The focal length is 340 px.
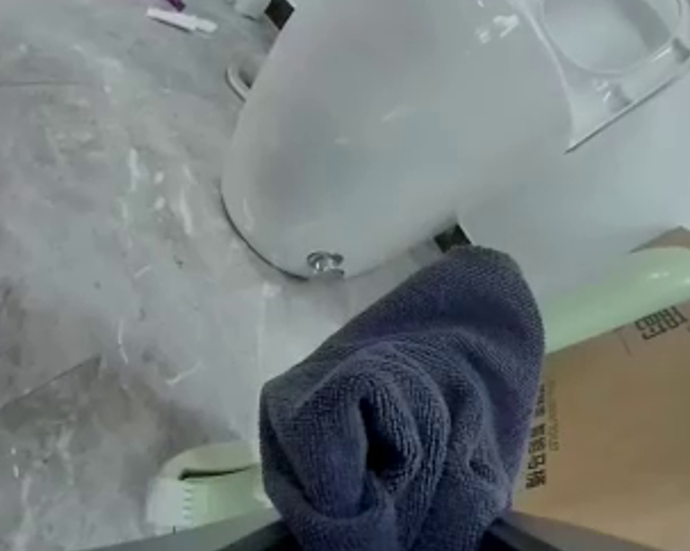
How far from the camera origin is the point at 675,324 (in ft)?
1.217

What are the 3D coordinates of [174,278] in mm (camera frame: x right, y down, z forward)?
(-200, 0, 393)

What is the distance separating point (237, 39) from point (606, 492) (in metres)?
1.172

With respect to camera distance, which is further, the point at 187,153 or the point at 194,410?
the point at 187,153

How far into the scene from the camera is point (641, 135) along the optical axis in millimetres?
703

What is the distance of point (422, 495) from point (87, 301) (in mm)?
364

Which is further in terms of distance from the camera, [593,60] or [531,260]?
[531,260]

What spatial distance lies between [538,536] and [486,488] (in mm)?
19

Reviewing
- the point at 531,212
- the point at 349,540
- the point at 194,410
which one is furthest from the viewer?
the point at 531,212

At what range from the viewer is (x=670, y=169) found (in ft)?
2.228

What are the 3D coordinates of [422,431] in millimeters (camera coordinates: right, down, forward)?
(20, 40, 81)

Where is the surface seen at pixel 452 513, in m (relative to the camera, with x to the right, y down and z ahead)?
(0.026, 0.060, 0.071)

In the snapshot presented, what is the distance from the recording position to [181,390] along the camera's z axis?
32.5 cm

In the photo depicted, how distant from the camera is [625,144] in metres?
0.731

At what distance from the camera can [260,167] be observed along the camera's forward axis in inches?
16.83

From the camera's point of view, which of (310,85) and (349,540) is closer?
(349,540)

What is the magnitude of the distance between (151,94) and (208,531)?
2.167ft

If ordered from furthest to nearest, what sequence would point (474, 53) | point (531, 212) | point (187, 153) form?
point (531, 212), point (187, 153), point (474, 53)

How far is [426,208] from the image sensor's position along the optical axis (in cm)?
42.8

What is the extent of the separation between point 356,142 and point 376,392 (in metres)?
0.325

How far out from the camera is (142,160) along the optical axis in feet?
1.489

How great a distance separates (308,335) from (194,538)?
0.423m

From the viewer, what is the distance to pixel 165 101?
1.807ft
